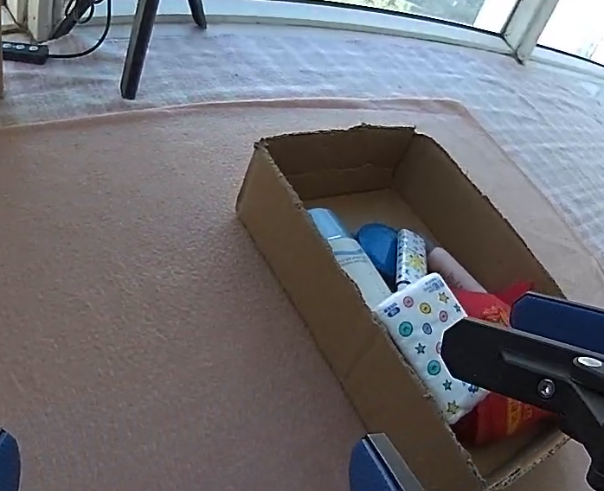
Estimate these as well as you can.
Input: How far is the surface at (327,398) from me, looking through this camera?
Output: 30.5 cm.
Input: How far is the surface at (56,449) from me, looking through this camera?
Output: 22.7 cm.
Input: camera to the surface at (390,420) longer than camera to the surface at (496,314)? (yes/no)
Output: No.
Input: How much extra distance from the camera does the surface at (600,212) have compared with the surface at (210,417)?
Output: 37.7 cm.
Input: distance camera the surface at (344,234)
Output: 34.5 cm.
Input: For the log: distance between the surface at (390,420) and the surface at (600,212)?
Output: 53.8 cm.
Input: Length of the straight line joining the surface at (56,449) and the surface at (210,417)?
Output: 8.4 cm.
